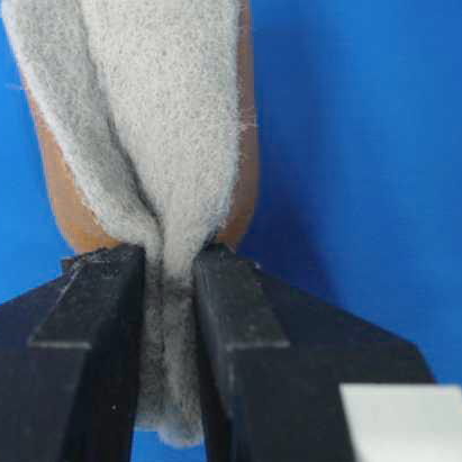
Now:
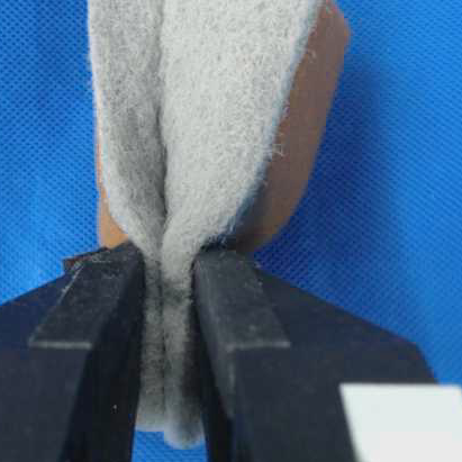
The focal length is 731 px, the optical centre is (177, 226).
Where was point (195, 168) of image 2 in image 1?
moved
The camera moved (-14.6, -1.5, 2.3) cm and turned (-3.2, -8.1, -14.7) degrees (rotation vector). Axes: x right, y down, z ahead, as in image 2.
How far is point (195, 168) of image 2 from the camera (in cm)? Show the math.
In image 1: it moved, so can't triangulate
Depth by eye ≈ 15.0 cm
